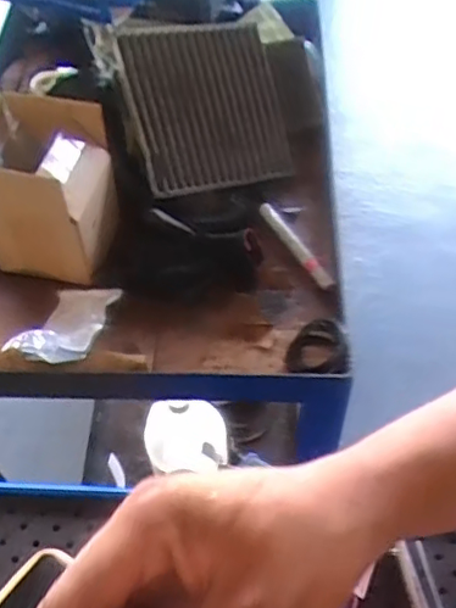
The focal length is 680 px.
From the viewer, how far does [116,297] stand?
74.7cm

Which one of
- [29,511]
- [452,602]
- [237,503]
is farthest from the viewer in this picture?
[29,511]

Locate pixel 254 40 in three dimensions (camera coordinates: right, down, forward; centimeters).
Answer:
(3.3, -31.3, 85.6)

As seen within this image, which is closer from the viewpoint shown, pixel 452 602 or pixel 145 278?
pixel 452 602

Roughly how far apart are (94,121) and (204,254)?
0.18 meters

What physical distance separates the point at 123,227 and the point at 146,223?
26 millimetres

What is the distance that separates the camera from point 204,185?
808 mm

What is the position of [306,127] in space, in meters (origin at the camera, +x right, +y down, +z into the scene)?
(0.099, -0.219, 0.877)

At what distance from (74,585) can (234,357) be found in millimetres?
506

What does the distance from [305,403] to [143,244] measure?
0.26 metres

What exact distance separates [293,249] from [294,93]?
208 mm

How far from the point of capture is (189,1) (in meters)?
0.88

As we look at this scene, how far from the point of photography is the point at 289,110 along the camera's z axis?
87.0 centimetres

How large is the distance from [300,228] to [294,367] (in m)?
0.21

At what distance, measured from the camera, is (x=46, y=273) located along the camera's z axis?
779 mm

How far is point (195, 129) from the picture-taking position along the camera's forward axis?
32.00 inches

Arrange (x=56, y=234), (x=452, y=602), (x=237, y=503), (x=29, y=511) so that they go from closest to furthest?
(x=237, y=503) → (x=452, y=602) → (x=29, y=511) → (x=56, y=234)

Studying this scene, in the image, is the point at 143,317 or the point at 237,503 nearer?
the point at 237,503

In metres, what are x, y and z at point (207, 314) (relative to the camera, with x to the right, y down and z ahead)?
(-0.022, 0.013, 0.751)

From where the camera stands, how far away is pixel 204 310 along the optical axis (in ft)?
2.47

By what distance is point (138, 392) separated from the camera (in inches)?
27.75

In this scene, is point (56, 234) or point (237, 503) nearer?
point (237, 503)

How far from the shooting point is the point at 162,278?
77.4cm
